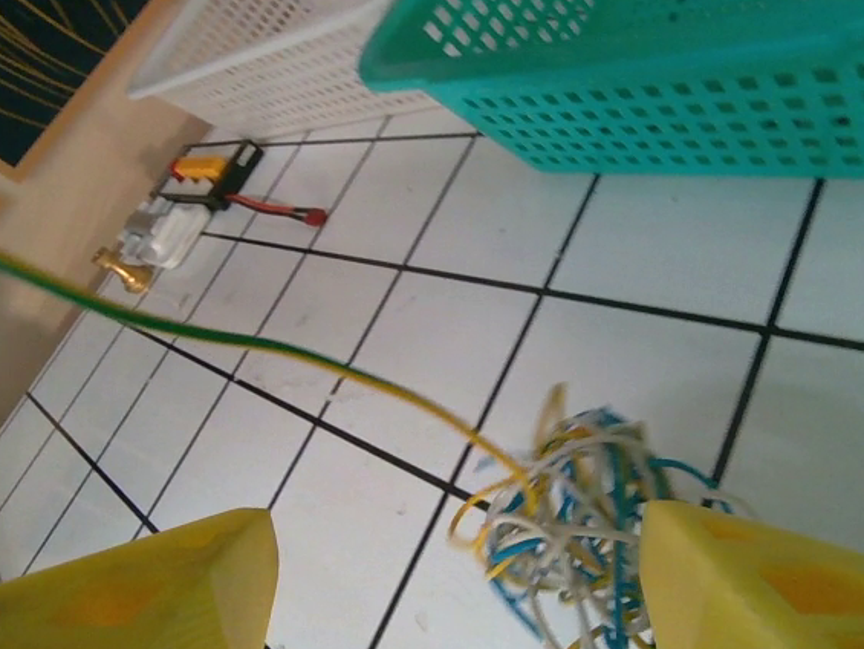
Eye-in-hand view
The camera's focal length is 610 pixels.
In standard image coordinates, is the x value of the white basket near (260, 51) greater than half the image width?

no

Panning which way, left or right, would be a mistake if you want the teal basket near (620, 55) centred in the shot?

left

